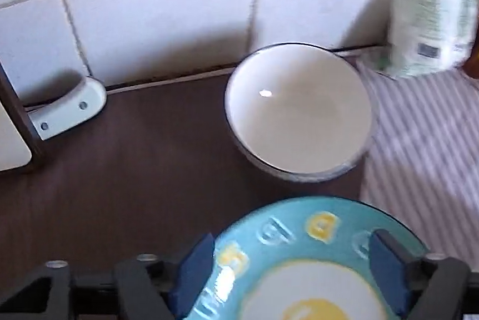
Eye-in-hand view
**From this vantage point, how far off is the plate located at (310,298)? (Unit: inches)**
12.1 in

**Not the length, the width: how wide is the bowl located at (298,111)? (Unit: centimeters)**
12.3 cm

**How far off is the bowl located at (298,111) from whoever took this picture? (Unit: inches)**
14.9 in

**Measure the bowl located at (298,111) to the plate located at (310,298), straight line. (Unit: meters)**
0.165 m

